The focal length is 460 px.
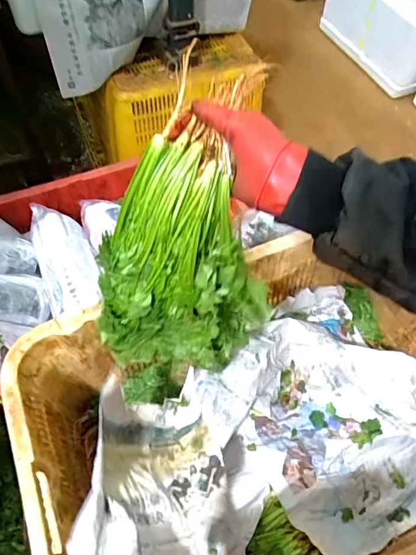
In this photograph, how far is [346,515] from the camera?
73.3 cm

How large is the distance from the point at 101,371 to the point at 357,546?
0.474m

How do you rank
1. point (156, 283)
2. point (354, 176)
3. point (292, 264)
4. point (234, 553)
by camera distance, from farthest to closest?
1. point (292, 264)
2. point (234, 553)
3. point (156, 283)
4. point (354, 176)

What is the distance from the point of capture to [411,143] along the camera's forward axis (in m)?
1.772

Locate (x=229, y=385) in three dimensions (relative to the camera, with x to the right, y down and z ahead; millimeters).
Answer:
(33, 166, 713)

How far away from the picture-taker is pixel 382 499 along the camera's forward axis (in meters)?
0.755

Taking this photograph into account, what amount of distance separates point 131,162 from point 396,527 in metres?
0.909

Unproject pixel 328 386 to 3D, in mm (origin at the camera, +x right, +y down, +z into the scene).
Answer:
(209, 188, 803)

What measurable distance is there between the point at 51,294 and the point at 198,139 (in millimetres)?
613

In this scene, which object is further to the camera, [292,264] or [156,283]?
[292,264]

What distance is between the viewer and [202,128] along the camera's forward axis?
40.9 centimetres

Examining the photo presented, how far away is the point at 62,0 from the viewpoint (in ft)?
3.169

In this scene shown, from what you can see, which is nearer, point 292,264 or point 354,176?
point 354,176

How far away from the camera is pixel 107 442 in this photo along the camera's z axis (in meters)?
0.640

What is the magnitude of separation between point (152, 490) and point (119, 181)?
0.750 m

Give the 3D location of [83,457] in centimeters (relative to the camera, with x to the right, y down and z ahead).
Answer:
(-21.4, 30.8, 80.1)

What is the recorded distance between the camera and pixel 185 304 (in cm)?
48.5

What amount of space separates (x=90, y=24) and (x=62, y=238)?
18.66 inches

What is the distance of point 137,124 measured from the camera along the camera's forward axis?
1.128 m

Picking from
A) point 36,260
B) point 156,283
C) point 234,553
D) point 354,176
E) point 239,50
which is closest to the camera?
point 354,176

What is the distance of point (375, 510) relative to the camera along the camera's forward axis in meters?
0.745

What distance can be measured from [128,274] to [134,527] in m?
0.321

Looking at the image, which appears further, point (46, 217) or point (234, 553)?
point (46, 217)
